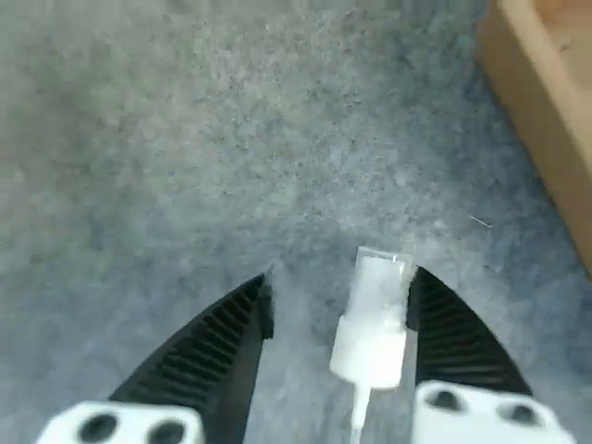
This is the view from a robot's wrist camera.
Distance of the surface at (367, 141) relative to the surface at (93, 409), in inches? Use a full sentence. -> The actual distance between the surface at (93, 409) and the surface at (367, 141) is close to 4.2 inches.
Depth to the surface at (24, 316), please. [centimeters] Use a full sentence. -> The z-distance from the camera to the surface at (24, 316) is 17.3 centimeters.
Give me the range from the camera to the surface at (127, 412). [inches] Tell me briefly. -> The surface at (127, 412) sits 3.0 inches from the camera.
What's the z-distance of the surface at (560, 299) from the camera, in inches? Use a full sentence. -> The surface at (560, 299) has a depth from the camera of 5.1 inches.
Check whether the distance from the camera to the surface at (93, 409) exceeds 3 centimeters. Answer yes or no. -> yes
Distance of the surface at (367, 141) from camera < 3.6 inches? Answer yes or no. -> no
